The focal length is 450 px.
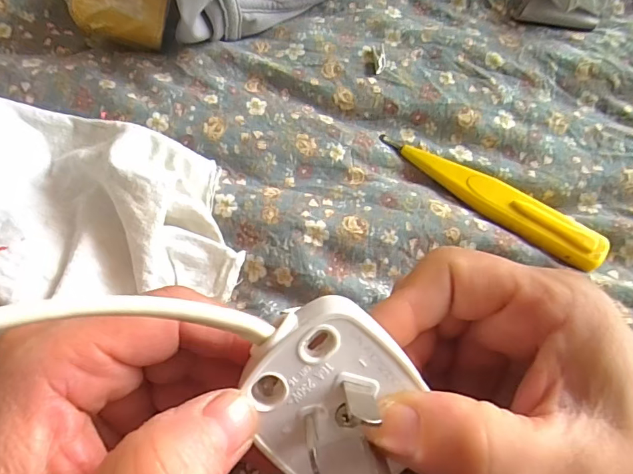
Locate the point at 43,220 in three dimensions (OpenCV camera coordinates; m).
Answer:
(-0.131, -0.008, 0.218)

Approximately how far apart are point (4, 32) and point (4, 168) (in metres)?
0.102

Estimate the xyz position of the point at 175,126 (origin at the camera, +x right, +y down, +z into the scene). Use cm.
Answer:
(-7.5, -5.9, 24.1)

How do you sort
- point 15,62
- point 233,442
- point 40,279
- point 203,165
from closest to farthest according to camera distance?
point 233,442
point 40,279
point 203,165
point 15,62

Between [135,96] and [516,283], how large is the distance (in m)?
0.216

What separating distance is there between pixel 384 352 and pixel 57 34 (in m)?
0.289

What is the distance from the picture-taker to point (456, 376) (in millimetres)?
175

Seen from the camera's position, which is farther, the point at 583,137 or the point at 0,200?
the point at 583,137

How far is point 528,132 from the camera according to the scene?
0.254 m

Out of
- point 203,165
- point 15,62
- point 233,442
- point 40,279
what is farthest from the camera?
point 15,62

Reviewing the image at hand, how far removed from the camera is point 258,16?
0.893ft

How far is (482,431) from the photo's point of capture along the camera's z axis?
0.364 feet

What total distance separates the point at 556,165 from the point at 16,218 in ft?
0.903

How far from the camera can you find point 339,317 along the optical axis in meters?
0.122

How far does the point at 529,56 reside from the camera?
26.7cm

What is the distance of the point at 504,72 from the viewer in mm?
265

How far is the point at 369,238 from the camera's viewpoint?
21.9 cm

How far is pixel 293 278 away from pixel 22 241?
125 mm

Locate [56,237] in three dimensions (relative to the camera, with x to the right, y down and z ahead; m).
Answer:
(-0.122, 0.000, 0.213)

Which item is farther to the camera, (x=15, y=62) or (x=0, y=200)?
(x=15, y=62)

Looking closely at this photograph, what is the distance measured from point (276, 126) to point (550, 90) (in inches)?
6.37

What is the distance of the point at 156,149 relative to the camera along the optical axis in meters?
0.222

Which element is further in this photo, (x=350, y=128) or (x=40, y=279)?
(x=350, y=128)
